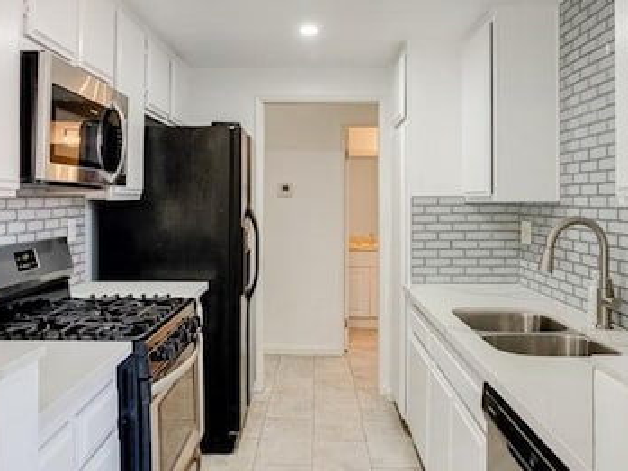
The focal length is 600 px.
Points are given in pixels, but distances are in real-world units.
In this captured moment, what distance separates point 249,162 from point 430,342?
64.4 inches

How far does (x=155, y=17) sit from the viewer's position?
2.97 metres

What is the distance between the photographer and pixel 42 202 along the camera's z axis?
263 cm

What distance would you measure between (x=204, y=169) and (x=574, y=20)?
1920mm

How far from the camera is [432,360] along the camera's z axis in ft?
8.55

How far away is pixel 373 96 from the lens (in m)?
4.21

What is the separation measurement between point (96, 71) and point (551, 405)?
6.72ft

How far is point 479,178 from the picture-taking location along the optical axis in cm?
302

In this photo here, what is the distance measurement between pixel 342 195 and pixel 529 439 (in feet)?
13.8

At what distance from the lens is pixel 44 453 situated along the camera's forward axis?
49.2 inches

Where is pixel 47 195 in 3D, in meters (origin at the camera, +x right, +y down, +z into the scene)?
(-0.92, -0.14, 2.04)

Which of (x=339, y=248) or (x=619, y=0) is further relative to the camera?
(x=339, y=248)

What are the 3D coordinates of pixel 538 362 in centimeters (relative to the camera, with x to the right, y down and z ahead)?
(64, 36, 173)

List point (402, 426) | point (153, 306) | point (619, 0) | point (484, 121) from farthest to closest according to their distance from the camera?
point (402, 426) > point (484, 121) > point (153, 306) > point (619, 0)

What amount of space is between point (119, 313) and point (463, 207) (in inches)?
79.3

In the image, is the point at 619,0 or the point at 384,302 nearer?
the point at 619,0

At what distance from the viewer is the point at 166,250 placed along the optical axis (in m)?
3.22

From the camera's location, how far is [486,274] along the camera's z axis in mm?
3405

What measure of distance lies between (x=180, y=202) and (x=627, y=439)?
261 cm

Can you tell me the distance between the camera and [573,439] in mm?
1214

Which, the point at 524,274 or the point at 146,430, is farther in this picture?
the point at 524,274

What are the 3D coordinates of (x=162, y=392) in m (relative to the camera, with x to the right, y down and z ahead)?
(-0.51, 0.53, 2.01)

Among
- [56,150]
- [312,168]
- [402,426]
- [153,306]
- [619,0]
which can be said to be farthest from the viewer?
[312,168]
